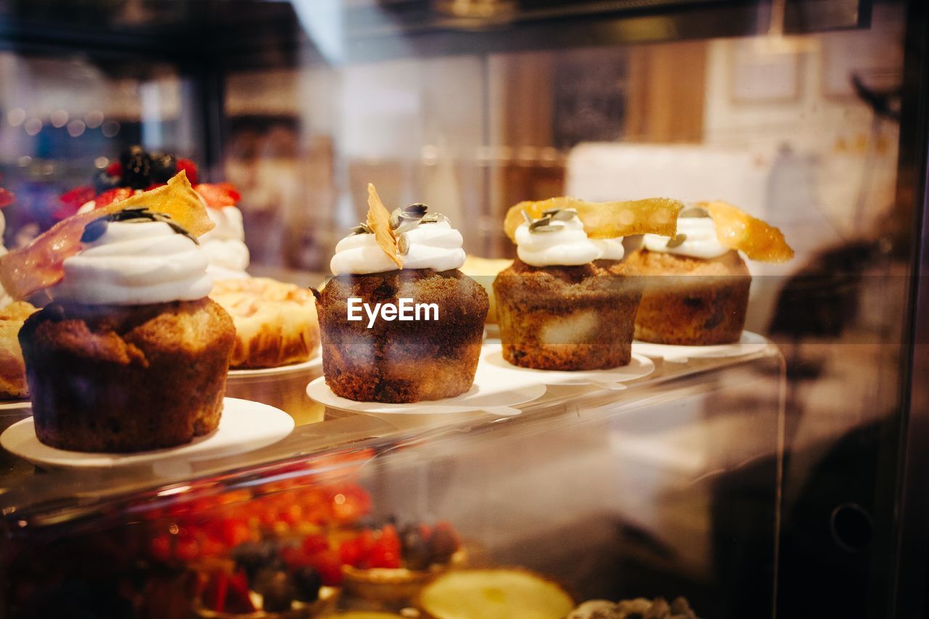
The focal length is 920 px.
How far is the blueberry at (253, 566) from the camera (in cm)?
36.3
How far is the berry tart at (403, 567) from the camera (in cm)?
41.8
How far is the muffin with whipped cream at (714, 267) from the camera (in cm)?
48.8
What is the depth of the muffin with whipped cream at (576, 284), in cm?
44.5
